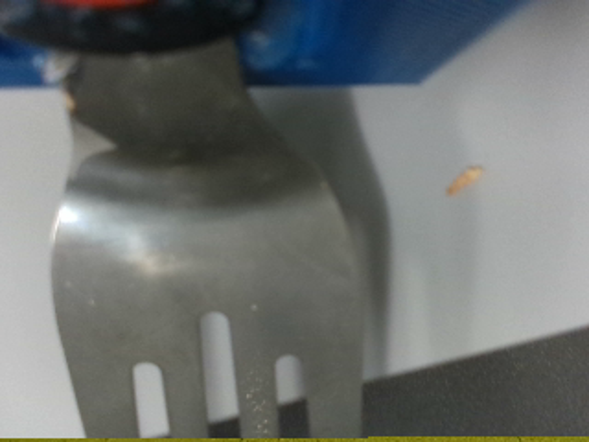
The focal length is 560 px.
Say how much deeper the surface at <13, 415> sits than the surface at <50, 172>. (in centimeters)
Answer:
2.9 cm
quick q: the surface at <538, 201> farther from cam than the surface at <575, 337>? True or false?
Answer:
false
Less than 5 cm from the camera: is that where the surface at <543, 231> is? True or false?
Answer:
false
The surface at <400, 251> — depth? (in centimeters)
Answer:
10.0 cm
